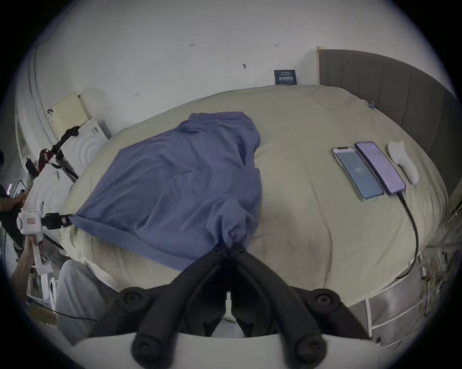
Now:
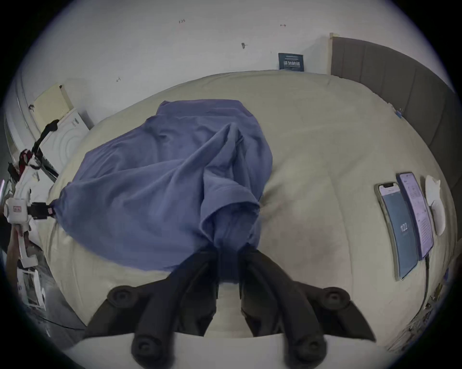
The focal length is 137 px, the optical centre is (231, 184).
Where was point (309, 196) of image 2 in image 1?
[283, 154]
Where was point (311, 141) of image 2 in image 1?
[287, 131]
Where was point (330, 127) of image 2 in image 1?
[302, 123]
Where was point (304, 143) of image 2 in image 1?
[283, 132]
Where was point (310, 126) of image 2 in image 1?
[289, 123]
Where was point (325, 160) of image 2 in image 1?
[295, 139]
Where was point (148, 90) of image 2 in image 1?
[166, 104]
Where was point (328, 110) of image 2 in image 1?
[305, 112]
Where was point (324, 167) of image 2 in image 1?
[293, 142]
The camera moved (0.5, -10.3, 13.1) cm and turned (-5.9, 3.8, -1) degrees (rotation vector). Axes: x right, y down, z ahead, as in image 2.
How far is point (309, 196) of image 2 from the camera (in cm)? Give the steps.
Match in image 1: (283, 154)
Lens distortion: too large to triangulate
Depth ~ 13.8 cm
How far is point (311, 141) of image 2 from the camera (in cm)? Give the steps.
Match in image 1: (287, 131)
Lens distortion: too large to triangulate
Depth ~ 18.3 cm
